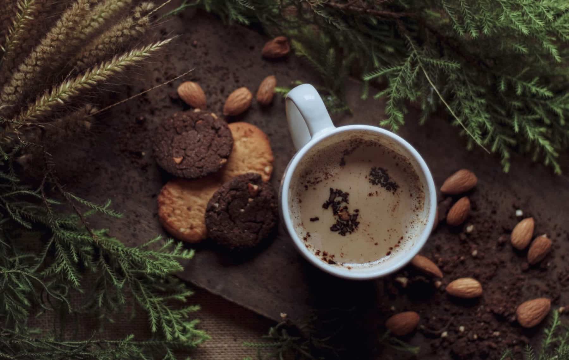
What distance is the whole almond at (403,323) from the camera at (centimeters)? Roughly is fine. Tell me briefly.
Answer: In this image, the depth of the whole almond at (403,323) is roughly 52 centimeters.
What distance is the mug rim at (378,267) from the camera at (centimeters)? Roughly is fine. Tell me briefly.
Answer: In this image, the depth of the mug rim at (378,267) is roughly 47 centimeters.
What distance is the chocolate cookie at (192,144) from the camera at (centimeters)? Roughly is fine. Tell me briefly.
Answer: In this image, the depth of the chocolate cookie at (192,144) is roughly 51 centimeters.
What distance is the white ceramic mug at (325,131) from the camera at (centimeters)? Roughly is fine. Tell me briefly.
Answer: In this image, the depth of the white ceramic mug at (325,131) is roughly 45 centimeters.
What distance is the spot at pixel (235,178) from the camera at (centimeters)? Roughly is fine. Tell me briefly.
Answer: In this image, the depth of the spot at pixel (235,178) is roughly 51 centimeters.
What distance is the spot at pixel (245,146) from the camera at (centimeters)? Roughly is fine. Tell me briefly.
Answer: In this image, the depth of the spot at pixel (245,146) is roughly 52 centimeters.
